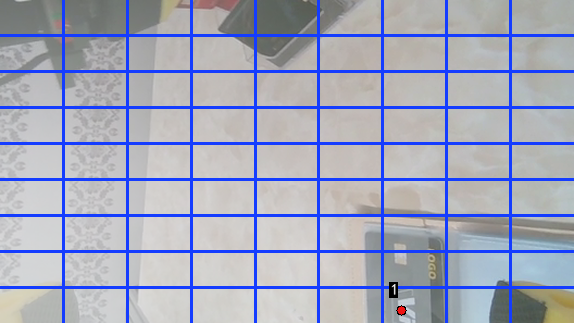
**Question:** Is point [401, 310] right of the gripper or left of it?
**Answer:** Right

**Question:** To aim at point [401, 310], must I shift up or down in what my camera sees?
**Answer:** Down

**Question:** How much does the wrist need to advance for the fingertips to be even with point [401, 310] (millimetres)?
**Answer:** 100 mm

